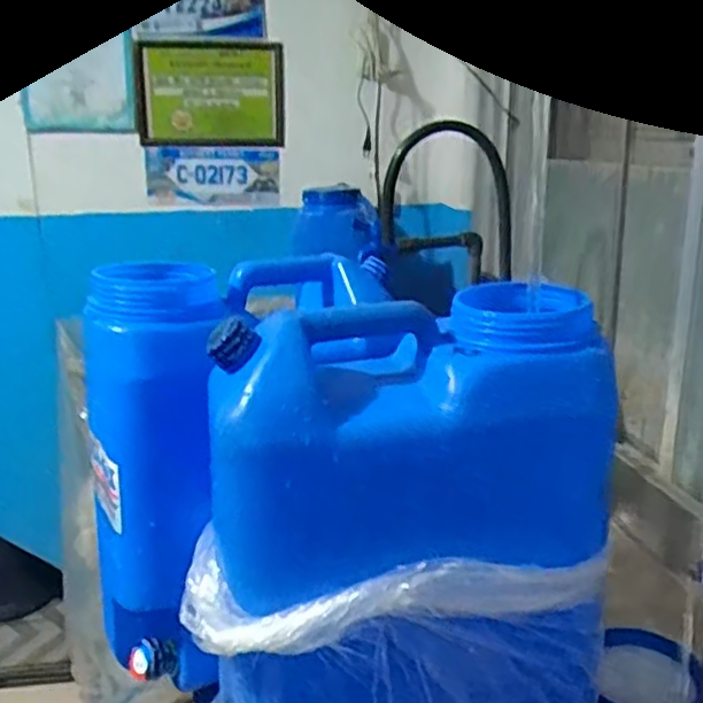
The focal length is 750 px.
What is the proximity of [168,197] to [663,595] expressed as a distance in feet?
4.270

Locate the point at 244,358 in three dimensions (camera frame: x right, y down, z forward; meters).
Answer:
(-0.081, 0.006, 0.564)

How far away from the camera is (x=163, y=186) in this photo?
1715mm

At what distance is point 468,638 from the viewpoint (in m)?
0.580

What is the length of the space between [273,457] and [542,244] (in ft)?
3.175

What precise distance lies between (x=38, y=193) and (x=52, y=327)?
344 millimetres

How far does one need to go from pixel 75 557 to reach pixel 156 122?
40.34 inches

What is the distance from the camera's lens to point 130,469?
2.256 ft

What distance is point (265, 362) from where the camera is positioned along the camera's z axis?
0.548 meters

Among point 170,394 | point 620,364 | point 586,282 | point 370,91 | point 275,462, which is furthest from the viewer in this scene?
point 370,91

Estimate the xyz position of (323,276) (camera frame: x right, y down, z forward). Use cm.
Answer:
(-3.0, -8.1, 80.7)

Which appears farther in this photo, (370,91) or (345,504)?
(370,91)

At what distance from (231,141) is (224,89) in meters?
0.114

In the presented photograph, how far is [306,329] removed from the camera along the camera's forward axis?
1.871 feet

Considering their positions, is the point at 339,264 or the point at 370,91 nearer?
the point at 339,264

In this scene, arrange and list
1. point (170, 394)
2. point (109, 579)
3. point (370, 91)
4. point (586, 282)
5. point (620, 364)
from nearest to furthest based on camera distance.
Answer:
point (170, 394)
point (109, 579)
point (620, 364)
point (586, 282)
point (370, 91)

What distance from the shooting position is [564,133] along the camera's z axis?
5.288 feet

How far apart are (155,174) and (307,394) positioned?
4.269ft

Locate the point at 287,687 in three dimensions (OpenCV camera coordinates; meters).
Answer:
(-0.050, 0.263, 0.587)

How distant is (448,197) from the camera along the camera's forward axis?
1.820 m

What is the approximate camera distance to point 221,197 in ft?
5.759

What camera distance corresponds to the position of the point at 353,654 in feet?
1.862

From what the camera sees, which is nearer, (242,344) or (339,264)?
(242,344)
